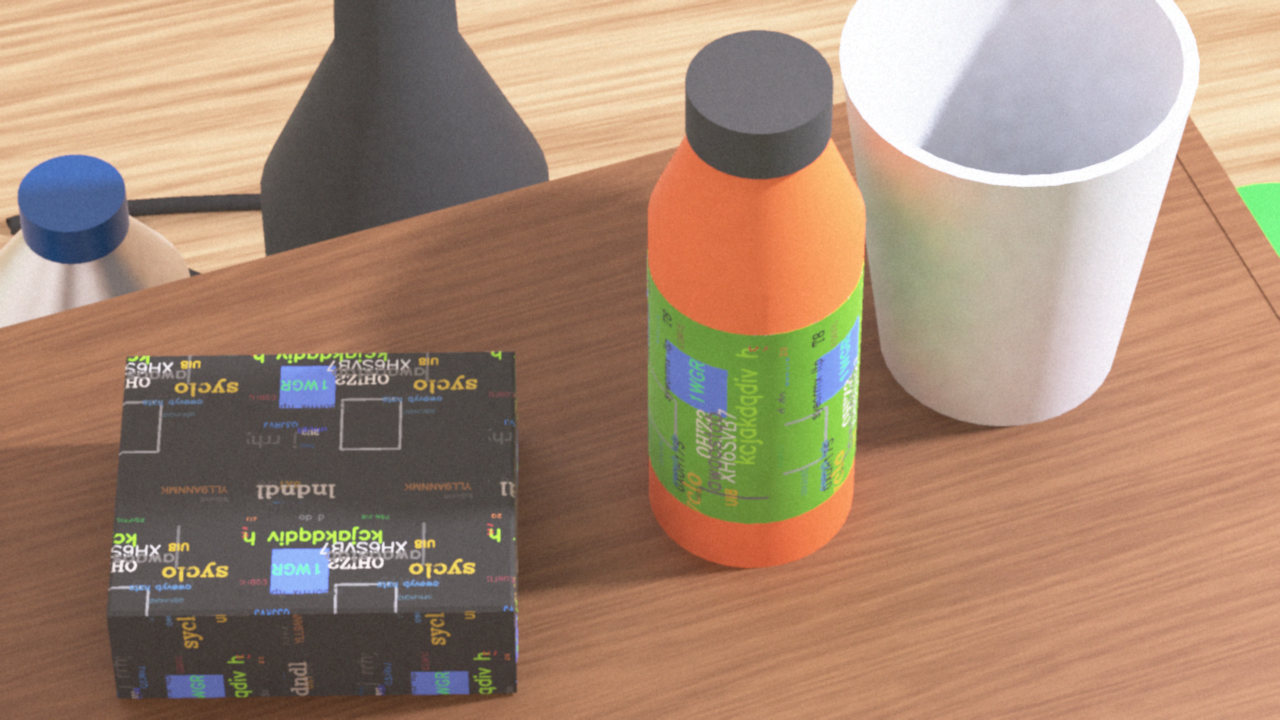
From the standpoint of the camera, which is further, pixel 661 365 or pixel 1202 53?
pixel 1202 53

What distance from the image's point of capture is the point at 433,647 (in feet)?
3.308

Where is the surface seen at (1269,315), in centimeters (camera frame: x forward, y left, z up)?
(109.4, -14.4, 1.0)

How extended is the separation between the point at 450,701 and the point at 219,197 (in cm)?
50.6

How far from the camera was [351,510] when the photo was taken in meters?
1.017

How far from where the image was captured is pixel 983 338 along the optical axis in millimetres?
1045

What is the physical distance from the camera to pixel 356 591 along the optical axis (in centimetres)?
100.2

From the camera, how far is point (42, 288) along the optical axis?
1.331m

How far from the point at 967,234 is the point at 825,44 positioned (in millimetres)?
545

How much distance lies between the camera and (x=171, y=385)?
104.1 cm

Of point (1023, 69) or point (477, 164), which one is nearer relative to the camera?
point (1023, 69)

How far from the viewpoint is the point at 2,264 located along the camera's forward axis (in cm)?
134.5

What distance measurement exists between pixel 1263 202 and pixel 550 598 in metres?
0.368

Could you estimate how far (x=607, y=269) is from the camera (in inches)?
43.48

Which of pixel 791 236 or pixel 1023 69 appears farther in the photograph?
pixel 1023 69

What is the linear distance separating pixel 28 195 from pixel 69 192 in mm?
11

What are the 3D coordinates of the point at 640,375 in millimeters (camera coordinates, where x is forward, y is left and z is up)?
(1082, 0, -4)
